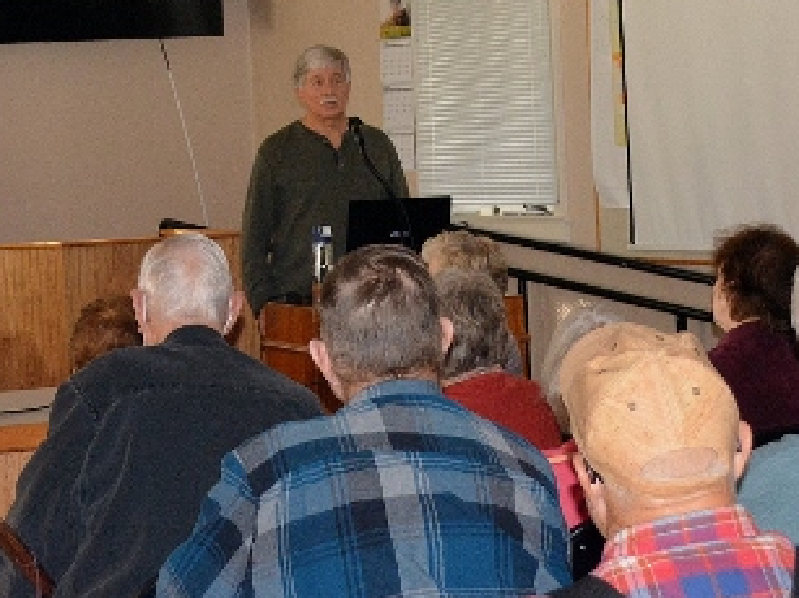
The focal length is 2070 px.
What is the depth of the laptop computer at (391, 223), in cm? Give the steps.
Endpoints: (346, 223), (451, 223)
Actual span: about 34.0 cm
Span in pixels = 451 - 346 = 105 px
Depth = focal length * actual span / span in pixels = 2070 * 34.0 / 105 = 670.3 cm
